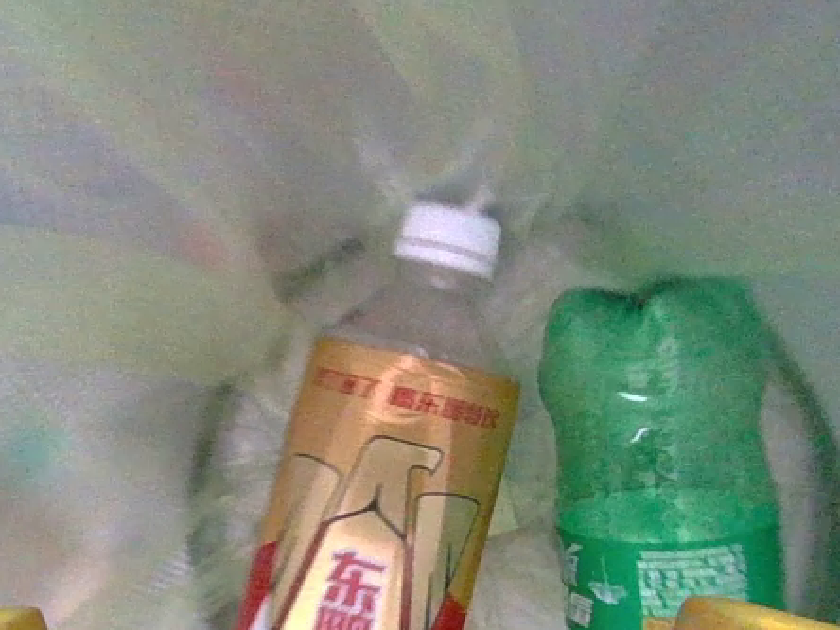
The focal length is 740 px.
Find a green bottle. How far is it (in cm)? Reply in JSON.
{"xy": [657, 373], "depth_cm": 20.2}
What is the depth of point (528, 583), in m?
0.250
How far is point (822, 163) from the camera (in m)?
0.229
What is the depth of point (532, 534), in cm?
24.9
